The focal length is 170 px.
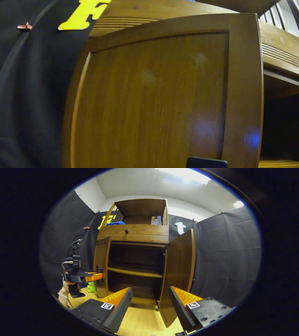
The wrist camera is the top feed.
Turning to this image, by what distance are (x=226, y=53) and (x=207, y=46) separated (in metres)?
0.022

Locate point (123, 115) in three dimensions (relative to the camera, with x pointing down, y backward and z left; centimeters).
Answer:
(4.0, -19.6, 3.1)

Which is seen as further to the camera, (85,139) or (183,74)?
(85,139)

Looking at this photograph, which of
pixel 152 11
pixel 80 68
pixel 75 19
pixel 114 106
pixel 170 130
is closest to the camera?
pixel 170 130

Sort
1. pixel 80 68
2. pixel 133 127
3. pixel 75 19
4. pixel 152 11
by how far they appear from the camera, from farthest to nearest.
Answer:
1. pixel 75 19
2. pixel 152 11
3. pixel 80 68
4. pixel 133 127

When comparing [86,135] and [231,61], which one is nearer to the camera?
[231,61]

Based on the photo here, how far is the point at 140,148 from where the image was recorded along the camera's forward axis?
6.67 inches

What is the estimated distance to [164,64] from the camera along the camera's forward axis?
0.619ft

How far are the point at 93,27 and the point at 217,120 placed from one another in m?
0.297

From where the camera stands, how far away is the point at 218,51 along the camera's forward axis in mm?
164

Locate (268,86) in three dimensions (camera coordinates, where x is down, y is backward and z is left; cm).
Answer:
(-0.8, -34.4, -28.3)

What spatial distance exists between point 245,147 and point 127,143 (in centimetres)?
12.6

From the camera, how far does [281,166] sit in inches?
8.43

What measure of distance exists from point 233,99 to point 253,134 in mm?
40

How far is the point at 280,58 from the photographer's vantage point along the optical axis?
286mm

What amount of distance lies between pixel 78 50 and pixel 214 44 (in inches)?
29.16

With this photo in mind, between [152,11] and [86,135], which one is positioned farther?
[152,11]

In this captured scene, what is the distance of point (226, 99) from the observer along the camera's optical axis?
0.140 meters

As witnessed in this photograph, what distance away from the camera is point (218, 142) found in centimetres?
13.0

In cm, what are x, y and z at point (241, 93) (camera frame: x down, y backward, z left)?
(0.6, -13.5, -8.0)

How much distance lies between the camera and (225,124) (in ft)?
0.432

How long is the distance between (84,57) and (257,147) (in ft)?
0.943

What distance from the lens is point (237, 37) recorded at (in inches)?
6.12
